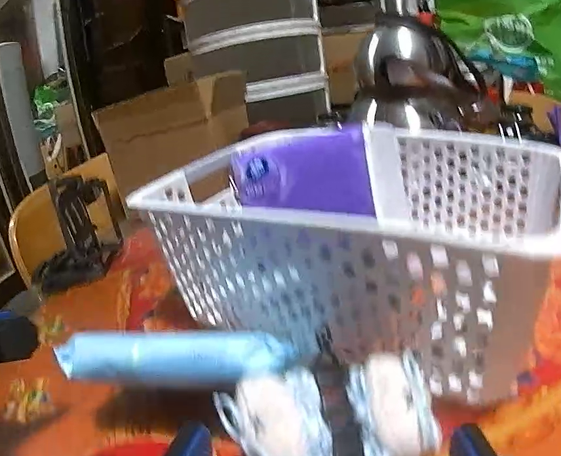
**Question:** quick check: point (30, 285) or point (337, 316) closer to cam? Use a full sentence.
**Answer:** Between point (30, 285) and point (337, 316), the one closer to the camera is point (337, 316).

**Question:** point (70, 445) vs point (413, 249), which is further away
Use a full sentence.
**Answer:** Seen from the camera, of point (70, 445) and point (413, 249) the further one is point (70, 445).

**Question:** What is the distance between the camera and point (470, 27)? Use a full sentence.
**Answer:** The camera is separated from point (470, 27) by 94.0cm.

**Question:** What's the camera depth reading for point (51, 362)? Use a full sentence.
**Answer:** Point (51, 362) appears at a camera distance of 34.4cm.

**Question:** Distance from point (337, 316) to point (55, 452)? Use a full sentence.
**Answer:** In the real scene, point (55, 452) and point (337, 316) are separated by 23.7cm, point to point.

**Question:** Please tell me the depth of point (55, 452) as seen from the camera. Use a full sentence.
**Answer:** The range from the camera to point (55, 452) is 23.7cm.

